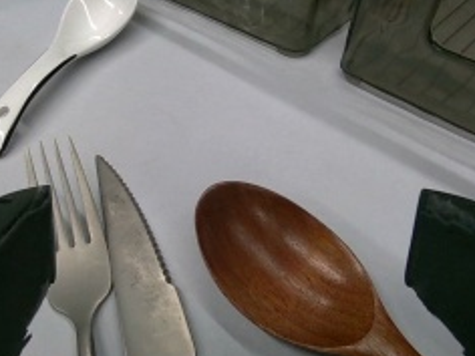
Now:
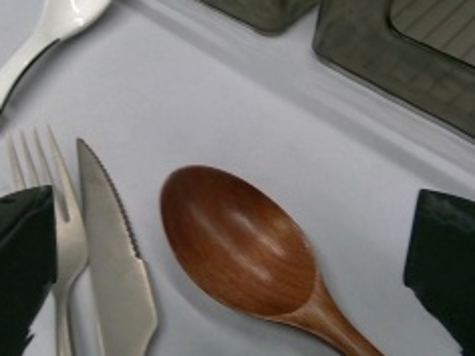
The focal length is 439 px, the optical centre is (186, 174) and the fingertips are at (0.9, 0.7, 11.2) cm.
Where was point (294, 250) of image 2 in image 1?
[346, 274]
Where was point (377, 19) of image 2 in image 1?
[415, 33]
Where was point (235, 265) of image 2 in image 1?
[280, 291]
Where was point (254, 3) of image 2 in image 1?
[279, 23]
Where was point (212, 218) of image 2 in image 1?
[252, 238]
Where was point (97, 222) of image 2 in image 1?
[122, 244]
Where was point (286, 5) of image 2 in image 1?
[312, 26]
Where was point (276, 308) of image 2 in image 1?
[334, 339]
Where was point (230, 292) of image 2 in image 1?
[278, 321]
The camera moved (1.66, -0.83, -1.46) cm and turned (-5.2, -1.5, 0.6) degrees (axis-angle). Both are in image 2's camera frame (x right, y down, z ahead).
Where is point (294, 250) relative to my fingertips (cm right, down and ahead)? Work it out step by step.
In image 1: (346, 274)
Lens distortion: small
Corrected for the turn = (346, 274) rotated by (5.2, 1.5, -0.6) degrees = (357, 232)
Disparity in x = 357 - 294 = 63 px
Pixels from centre = 357 - 186 = 171 px
Depth = (focal length * move right - pixels from centre * move ahead) / disparity = (439 * 1.66 - 171 * (-1.46)) / 63 = (728.74 - (-249.66)) / 63 = 978.4 / 63 = 15.5 cm
Right of the camera = (x - centre x) * depth / focal length = (294 - 186) * 15.5 / 439 = 3.8 cm
Down from the camera = (y - centre y) * depth / focal length = (250 - 174) * 15.5 / 439 = 2.7 cm
From the fingertips = (right, down, depth) - fingertips = (3.8, 2.7, 15.5) - (0.9, 0.7, 11.2) = (2.9, 2.0, 4.3) cm
Between the fingers? no
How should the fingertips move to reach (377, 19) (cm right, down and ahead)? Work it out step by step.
In image 1: (415, 33)
Lens distortion: small
Corrected for the turn = (415, 33) rotated by (5.2, 1.5, -0.6) degrees = (436, -17)
Disparity in x = 436 - 377 = 59 px
Pixels from centre = 436 - 186 = 250 px
Depth = (focal length * move right - pixels from centre * move ahead) / disparity = (439 * 1.66 - 250 * (-1.46)) / 59 = (728.74 - (-365)) / 59 = 1093.74 / 59 = 18.5 cm
Right of the camera = (x - centre x) * depth / focal length = (377 - 186) * 18.5 / 439 = 8.0 cm
Down from the camera = (y - centre y) * depth / focal length = (19 - 174) * 18.5 / 439 = -6.5 cm
From the fingertips = (right, down, depth) - fingertips = (8.0, -6.5, 18.5) - (0.9, 0.7, 11.2) = (7.1, -7.2, 7.3) cm
Between the fingers? no
